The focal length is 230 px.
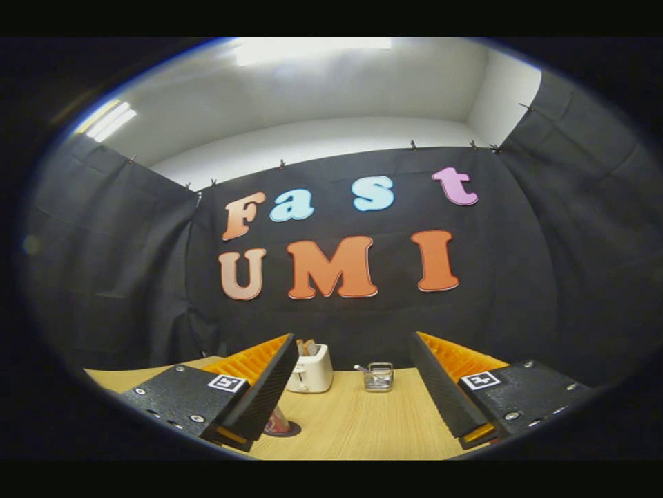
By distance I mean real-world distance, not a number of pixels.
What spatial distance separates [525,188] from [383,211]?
0.696 meters

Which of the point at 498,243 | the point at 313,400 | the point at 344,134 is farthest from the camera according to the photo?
the point at 344,134

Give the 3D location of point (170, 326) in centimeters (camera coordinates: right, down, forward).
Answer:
(-72.3, 37.5, 76.1)

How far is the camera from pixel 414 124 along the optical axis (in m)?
1.419

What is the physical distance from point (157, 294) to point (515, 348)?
1531 mm

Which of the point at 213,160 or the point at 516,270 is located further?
the point at 213,160

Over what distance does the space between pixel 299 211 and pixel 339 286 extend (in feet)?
1.311

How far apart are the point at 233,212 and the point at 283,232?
329 millimetres

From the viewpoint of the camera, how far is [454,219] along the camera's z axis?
31.09 inches

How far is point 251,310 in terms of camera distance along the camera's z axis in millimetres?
890

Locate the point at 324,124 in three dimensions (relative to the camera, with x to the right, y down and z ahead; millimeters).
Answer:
(-73, -1062, 1454)

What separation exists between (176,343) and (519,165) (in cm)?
184.6

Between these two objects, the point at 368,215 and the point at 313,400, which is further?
the point at 368,215

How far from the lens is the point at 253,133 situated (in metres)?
1.468

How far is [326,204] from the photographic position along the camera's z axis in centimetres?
92.6

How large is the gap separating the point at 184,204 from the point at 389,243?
111.4 centimetres

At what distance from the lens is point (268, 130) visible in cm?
146.7

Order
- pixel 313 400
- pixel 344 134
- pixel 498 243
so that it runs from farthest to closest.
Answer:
pixel 344 134 > pixel 498 243 > pixel 313 400

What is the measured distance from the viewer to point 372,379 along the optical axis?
55.4 cm

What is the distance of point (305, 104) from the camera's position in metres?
1.418

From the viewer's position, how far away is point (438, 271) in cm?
75.0

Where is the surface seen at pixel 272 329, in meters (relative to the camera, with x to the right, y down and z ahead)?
(-0.245, 0.369, 0.843)

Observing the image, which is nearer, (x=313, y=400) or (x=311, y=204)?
(x=313, y=400)
